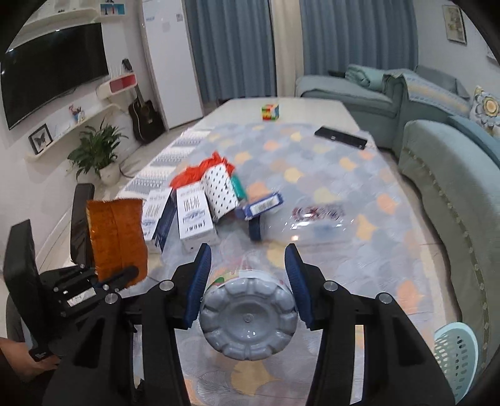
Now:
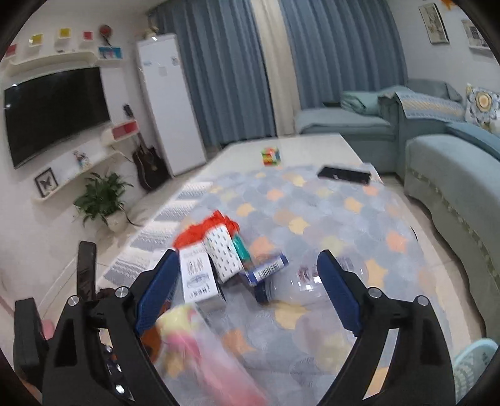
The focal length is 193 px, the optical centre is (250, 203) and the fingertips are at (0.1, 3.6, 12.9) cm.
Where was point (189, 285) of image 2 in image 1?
[184, 221]
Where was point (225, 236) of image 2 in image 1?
[223, 174]
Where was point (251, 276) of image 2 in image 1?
[247, 210]
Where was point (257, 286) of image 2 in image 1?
[252, 221]
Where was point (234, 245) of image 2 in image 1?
[231, 183]
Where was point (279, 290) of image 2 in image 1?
[272, 228]
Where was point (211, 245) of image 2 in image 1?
[209, 182]
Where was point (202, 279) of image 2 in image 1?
[198, 215]
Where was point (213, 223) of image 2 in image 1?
[211, 164]
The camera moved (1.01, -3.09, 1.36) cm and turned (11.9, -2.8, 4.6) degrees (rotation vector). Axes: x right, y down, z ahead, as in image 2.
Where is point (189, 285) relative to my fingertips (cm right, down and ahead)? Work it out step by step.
In image 1: (184, 221)
Lens distortion: too large to triangulate
Depth ≈ 25.9 cm
Right of the camera ≈ -9.1 cm
Down from the camera ≈ 12.3 cm
Offset = (right, down, depth) − fingertips = (-9.1, 12.3, 25.9) − (0.1, 3.6, 12.9) = (-9.2, 8.7, 13.0) cm
Between the fingers? no
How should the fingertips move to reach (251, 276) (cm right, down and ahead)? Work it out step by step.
In image 1: (247, 210)
Lens distortion: too large to triangulate
Depth ≈ 22.3 cm
Right of the camera ≈ 0.2 cm
Down from the camera ≈ 9.0 cm
Offset = (right, down, depth) − fingertips = (0.2, 9.0, 22.3) − (0.1, 3.6, 12.9) = (0.1, 5.4, 9.4) cm
Between the fingers? no
